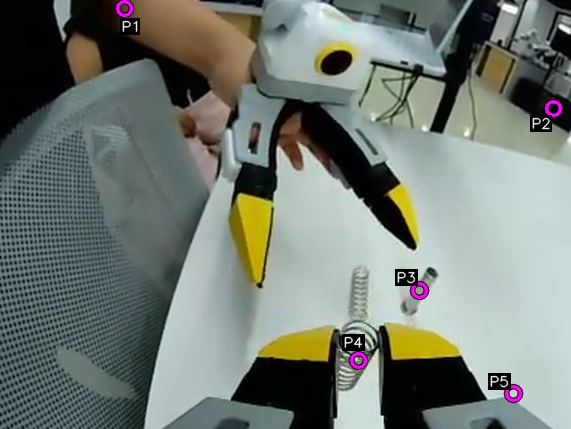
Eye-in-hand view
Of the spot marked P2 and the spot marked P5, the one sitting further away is the spot marked P2.
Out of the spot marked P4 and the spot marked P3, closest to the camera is the spot marked P4.
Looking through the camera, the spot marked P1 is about 25 centimeters away.
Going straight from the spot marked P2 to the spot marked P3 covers 523 centimeters.
